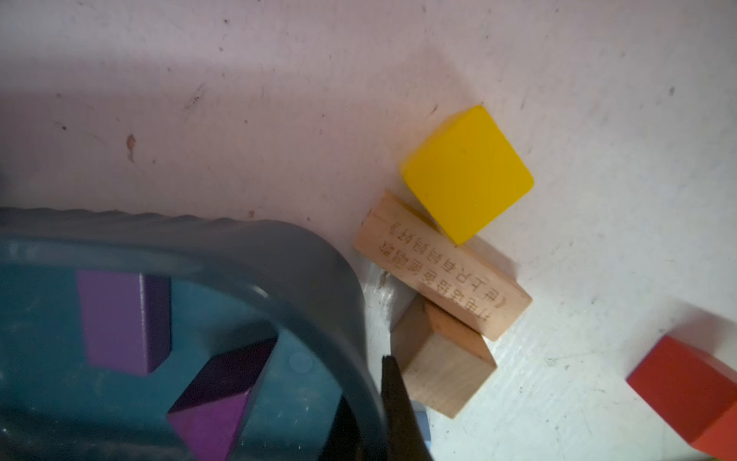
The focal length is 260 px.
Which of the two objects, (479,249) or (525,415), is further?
(525,415)

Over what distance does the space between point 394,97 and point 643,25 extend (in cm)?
9.0

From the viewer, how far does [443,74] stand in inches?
3.82

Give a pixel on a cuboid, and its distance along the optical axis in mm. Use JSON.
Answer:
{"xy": [119, 319], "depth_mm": 101}

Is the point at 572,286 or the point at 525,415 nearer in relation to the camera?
the point at 572,286

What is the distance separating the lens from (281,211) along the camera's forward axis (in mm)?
114

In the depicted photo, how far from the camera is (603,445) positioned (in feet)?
0.467

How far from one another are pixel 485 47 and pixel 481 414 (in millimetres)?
165

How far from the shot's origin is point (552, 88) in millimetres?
97

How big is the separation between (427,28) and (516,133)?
50 mm

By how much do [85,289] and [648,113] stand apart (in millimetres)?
221

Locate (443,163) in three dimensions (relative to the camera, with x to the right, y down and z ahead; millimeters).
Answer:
(22, -18, 78)

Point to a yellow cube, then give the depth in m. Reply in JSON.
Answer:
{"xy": [466, 171], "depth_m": 0.078}

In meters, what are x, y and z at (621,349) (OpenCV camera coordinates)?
(0.123, 0.056, 0.126)

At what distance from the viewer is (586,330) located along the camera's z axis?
0.124 meters

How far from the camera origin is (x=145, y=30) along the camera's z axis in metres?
0.097

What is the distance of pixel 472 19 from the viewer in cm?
9.2

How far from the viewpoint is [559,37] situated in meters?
0.092

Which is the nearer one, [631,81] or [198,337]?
[631,81]

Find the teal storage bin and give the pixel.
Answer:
(319, 260)
